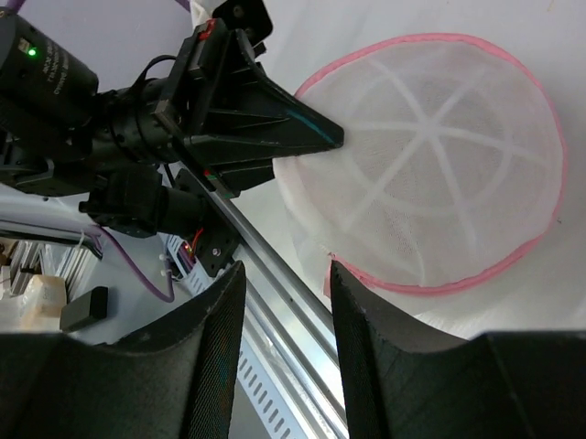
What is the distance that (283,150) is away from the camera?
194 millimetres

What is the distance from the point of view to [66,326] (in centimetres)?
70.2

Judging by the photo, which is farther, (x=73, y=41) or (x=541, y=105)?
(x=73, y=41)

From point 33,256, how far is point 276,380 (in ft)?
3.49

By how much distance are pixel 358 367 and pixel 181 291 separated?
1.517 feet

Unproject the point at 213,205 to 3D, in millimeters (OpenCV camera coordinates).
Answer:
(-106, -21, 491)

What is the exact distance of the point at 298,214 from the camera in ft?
0.60

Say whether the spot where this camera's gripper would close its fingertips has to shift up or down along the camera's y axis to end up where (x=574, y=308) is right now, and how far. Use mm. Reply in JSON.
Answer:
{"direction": "down", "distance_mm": 33}

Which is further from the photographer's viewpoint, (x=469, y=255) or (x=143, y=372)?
(x=469, y=255)

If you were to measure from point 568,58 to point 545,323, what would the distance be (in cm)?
18.2

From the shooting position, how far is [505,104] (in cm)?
18.8

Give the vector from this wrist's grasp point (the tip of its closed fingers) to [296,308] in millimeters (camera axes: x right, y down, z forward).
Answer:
(7, 70, 218)

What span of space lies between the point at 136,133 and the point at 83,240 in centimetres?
62.2

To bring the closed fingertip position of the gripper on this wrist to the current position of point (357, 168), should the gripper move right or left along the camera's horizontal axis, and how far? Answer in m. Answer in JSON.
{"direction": "right", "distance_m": 0.037}

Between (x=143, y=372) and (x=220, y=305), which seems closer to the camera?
(x=143, y=372)

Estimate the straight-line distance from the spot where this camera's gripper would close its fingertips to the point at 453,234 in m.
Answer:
0.09

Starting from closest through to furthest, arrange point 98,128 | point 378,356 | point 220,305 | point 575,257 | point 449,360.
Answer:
point 449,360 → point 378,356 → point 220,305 → point 575,257 → point 98,128

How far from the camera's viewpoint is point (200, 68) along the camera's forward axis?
212 millimetres

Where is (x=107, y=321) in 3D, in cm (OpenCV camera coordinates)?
(-34.1, 18.8, 65.9)

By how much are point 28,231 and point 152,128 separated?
0.64m

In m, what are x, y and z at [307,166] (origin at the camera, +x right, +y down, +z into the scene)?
(0.008, -0.028, 0.191)

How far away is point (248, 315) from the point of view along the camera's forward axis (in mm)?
409

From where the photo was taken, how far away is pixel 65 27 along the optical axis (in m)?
0.57

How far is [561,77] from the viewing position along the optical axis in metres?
0.25

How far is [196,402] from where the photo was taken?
7.1 cm

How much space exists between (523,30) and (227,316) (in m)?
0.31

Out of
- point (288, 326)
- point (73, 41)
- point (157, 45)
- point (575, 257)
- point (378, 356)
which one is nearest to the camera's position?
point (378, 356)
